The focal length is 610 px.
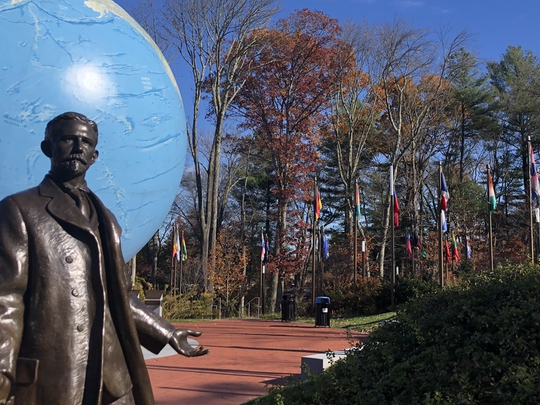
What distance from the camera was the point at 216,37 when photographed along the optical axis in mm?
30292

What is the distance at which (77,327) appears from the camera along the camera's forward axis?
2.99m

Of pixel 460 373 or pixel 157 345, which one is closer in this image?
pixel 157 345

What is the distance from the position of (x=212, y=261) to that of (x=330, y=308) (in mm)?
11332

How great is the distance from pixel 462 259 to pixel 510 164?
1356cm

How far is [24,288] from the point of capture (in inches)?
116

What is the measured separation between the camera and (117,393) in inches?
120

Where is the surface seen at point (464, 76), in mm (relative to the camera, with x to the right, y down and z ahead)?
(14345, -9270, 43986)

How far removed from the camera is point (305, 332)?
717 inches

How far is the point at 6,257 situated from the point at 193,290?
2530cm

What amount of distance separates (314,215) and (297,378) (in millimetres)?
19830

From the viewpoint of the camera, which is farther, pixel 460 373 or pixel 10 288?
pixel 460 373

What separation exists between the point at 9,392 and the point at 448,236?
3678 cm

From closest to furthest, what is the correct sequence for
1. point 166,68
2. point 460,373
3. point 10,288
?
point 10,288 → point 460,373 → point 166,68

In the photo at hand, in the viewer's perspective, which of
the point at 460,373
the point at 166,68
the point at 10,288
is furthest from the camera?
the point at 166,68

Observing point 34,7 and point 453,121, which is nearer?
point 34,7

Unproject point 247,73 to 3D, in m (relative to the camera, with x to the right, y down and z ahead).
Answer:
(-1.16, -6.87, 32.70)

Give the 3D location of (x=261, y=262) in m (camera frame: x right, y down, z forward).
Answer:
(-0.37, 2.98, 30.87)

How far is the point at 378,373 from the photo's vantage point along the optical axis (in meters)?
7.23

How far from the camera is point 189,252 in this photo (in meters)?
46.4

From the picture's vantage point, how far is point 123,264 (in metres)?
3.13

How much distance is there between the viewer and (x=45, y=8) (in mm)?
9246

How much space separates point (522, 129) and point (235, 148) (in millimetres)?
20347
